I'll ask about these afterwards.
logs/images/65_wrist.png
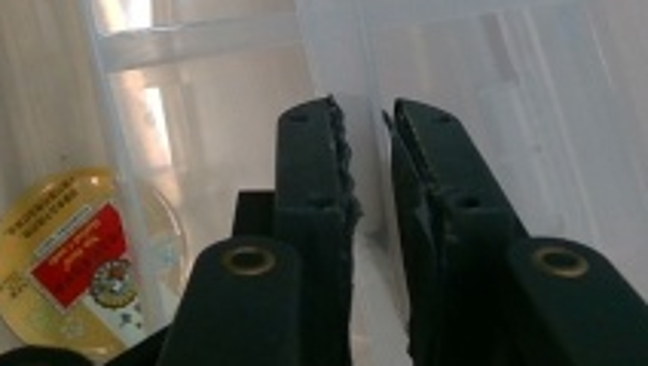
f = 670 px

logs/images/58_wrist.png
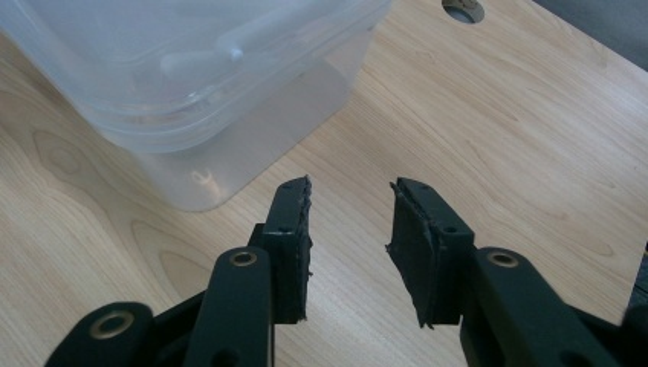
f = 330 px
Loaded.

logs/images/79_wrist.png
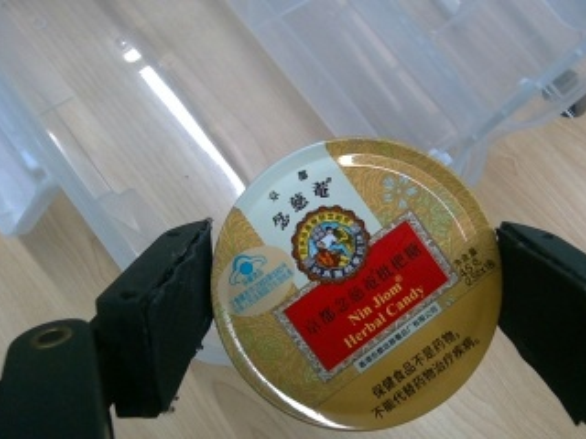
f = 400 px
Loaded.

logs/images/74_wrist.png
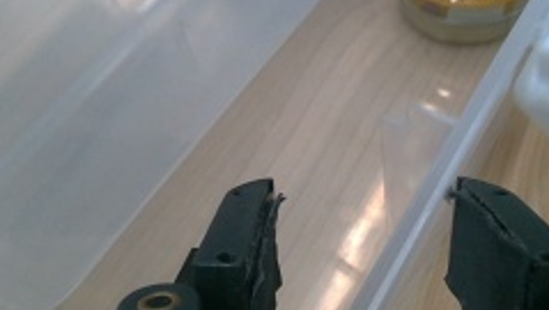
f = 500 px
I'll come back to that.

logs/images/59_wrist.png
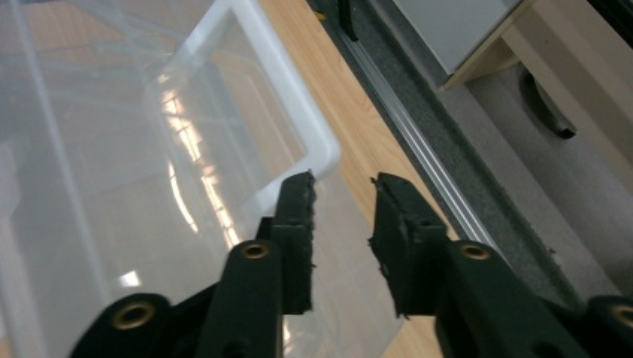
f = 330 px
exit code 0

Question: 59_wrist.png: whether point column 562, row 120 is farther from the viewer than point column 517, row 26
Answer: yes

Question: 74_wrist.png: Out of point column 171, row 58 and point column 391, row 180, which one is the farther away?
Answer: point column 171, row 58

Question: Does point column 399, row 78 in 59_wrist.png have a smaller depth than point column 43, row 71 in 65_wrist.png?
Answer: no

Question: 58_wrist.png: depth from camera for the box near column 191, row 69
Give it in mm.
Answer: 131 millimeters

